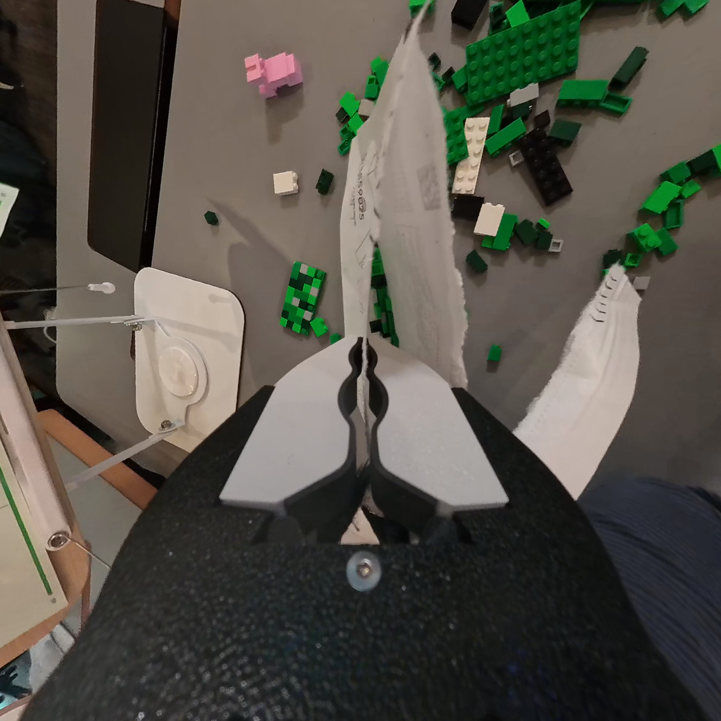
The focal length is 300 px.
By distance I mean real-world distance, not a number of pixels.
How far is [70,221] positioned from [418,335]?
1.690ft

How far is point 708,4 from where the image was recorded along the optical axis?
167 millimetres

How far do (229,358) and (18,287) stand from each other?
7.305 ft

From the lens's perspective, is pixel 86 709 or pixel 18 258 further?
pixel 18 258

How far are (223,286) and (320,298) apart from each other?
11.9 cm

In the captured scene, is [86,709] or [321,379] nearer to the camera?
[86,709]

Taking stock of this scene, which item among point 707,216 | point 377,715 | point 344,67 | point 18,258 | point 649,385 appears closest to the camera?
point 377,715

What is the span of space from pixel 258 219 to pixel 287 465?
0.955ft

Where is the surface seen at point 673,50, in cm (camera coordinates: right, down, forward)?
(18.1, -17.9, 17.5)

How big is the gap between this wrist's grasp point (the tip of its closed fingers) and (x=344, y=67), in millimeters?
244

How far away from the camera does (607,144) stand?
194 millimetres

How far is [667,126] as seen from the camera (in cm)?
18.3

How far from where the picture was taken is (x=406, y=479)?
0.223 feet

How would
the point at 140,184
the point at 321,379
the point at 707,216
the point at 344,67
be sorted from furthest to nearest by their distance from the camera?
the point at 140,184 → the point at 344,67 → the point at 707,216 → the point at 321,379

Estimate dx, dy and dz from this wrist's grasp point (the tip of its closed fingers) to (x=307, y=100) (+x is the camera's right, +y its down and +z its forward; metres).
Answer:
(-0.045, -0.210, 0.112)

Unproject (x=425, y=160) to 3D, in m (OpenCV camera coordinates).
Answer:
(0.019, -0.057, 0.086)

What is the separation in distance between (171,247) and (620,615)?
0.426 m

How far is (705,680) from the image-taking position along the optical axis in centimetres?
15.8

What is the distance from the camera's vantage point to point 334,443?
7.7 cm

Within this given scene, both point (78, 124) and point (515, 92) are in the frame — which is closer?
point (515, 92)

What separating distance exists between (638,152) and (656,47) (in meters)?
0.055

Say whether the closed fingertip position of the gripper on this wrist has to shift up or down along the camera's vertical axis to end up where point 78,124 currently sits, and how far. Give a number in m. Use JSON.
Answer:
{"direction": "up", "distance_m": 0.266}

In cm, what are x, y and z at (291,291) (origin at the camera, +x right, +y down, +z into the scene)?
(-6.7, -6.7, 29.4)

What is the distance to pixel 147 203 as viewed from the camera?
34.5cm

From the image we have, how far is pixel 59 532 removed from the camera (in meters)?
0.230

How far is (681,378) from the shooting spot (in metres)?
0.206

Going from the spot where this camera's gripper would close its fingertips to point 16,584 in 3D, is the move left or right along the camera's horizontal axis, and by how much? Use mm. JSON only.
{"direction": "left", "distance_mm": 249}
